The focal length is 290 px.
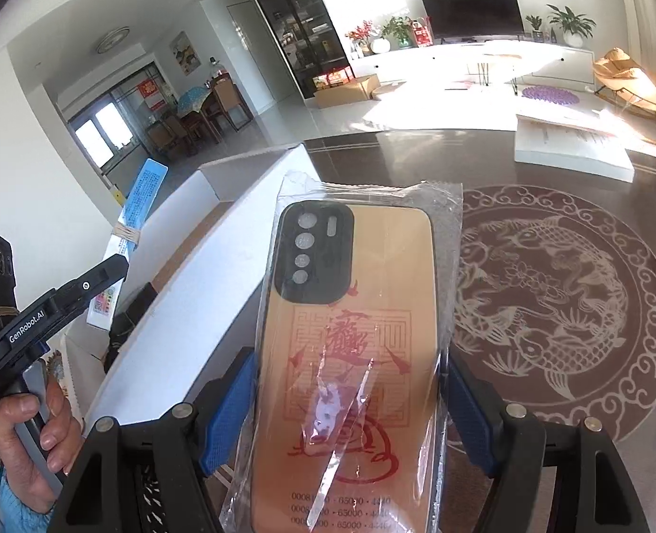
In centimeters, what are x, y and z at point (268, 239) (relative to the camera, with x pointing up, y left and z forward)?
(3.6, 8.2, 39.2)

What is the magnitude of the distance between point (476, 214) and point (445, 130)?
27.8cm

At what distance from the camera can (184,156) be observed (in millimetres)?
4252

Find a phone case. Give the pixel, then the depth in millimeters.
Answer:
(346, 366), 97 millimeters

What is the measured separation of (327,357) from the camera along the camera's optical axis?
0.099m

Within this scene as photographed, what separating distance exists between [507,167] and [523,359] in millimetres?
305

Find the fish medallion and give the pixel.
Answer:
[564,310]

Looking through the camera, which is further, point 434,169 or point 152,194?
point 434,169

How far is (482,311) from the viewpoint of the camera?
0.243 meters

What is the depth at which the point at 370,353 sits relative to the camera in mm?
99

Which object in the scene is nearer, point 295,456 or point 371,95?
point 295,456

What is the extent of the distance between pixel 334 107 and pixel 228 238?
114.25 inches

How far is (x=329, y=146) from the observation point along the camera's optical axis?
64.0 centimetres

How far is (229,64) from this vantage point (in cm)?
341.7

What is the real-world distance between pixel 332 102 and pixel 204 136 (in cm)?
245.4

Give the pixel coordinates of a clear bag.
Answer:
(445, 243)

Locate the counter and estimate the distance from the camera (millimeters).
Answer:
(578, 177), 292 millimeters

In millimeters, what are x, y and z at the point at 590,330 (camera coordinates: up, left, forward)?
(-56, -235, 177)

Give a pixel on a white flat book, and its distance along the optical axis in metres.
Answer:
(573,149), 0.295 metres

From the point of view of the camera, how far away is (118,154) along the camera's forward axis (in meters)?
3.926

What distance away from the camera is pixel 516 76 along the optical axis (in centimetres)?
170.6
